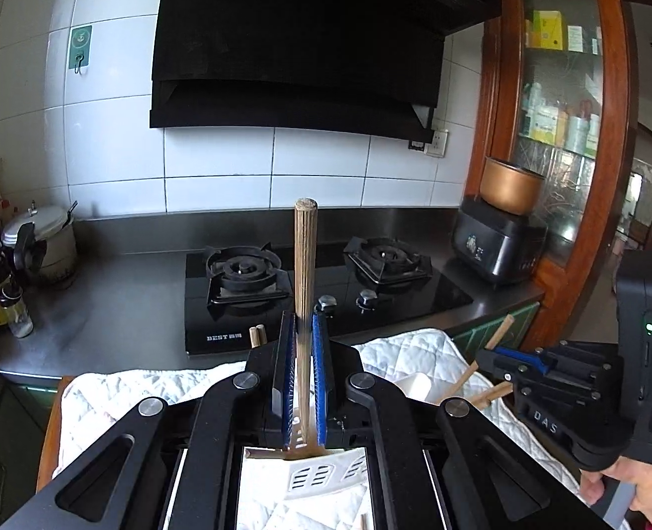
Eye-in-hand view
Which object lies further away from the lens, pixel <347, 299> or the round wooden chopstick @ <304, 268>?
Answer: pixel <347, 299>
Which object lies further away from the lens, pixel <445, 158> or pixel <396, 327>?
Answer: pixel <445, 158>
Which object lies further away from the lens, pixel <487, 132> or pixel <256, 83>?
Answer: pixel <487, 132>
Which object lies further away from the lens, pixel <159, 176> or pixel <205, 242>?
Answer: pixel <205, 242>
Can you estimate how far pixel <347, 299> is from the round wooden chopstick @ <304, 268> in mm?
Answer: 658
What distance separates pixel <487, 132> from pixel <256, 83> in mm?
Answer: 929
